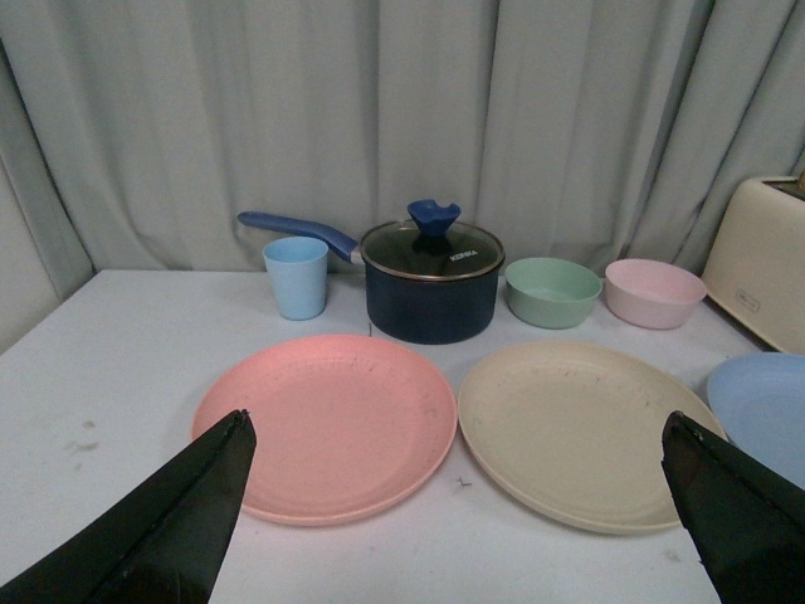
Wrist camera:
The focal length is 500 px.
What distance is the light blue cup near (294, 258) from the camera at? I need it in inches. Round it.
24 inches
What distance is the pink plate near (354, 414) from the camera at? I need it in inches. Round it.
19 inches
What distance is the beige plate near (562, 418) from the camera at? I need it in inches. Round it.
18 inches
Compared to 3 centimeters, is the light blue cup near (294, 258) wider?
yep
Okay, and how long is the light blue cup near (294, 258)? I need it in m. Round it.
0.10 meters
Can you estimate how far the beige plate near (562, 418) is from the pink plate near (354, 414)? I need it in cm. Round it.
19 centimeters
